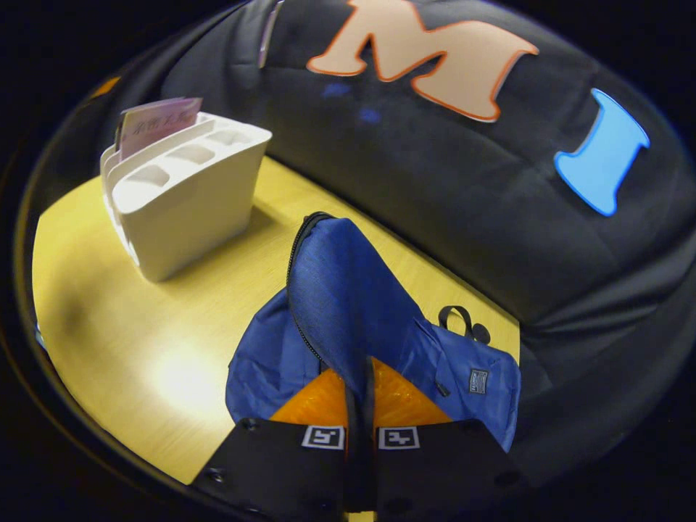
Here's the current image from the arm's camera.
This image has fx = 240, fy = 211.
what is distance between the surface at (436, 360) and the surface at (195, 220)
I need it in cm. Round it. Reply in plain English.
That's roughly 38 centimeters.
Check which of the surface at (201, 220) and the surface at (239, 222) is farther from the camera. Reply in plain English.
My answer is the surface at (239, 222).
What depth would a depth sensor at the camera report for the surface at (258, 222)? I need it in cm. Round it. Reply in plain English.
Its depth is about 41 centimeters.
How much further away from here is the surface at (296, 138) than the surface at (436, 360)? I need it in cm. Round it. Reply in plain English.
Roughly 20 centimeters farther from the camera.
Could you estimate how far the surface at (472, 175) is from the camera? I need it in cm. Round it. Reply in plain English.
Around 31 centimeters.
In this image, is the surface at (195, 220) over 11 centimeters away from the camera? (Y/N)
Y
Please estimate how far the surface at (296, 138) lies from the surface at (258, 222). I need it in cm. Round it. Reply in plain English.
It's about 25 centimeters.
